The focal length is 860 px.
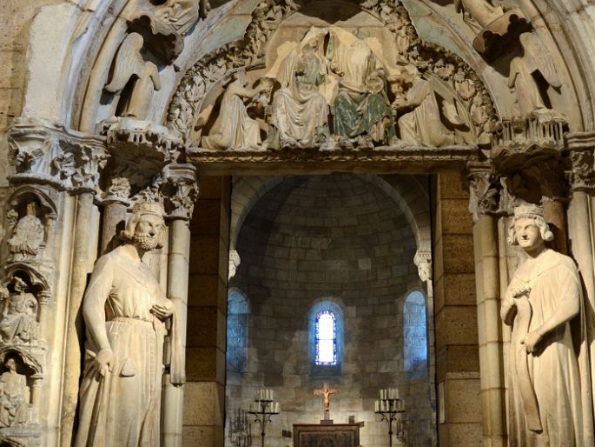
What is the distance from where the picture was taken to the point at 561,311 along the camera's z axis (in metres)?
4.42

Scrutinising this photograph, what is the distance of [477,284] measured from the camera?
5.40 m

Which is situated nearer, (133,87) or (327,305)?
(133,87)

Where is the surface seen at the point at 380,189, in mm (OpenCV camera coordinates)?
(1295, -538, 13366)

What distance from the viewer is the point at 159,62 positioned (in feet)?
17.6

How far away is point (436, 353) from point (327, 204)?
300 inches

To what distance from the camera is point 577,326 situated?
4.55 metres

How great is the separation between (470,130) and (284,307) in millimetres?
9052

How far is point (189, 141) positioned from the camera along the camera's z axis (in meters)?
5.44

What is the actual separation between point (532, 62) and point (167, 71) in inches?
88.9

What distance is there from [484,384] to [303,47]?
2.47 metres

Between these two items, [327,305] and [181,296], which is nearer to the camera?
[181,296]

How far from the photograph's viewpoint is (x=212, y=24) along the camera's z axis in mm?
5609

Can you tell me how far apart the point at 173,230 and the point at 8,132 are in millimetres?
1127

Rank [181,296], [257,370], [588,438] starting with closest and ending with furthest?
[588,438] < [181,296] < [257,370]

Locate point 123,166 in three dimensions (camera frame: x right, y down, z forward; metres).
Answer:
(-0.99, -0.33, 4.99)

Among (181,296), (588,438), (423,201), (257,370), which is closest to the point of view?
(588,438)

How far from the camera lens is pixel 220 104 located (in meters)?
5.59

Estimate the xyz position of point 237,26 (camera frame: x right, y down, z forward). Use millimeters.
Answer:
(-390, -1291, 5646)

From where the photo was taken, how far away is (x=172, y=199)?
17.6 feet

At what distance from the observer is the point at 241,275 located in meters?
13.7

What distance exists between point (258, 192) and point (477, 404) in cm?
488

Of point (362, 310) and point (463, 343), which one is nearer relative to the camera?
point (463, 343)
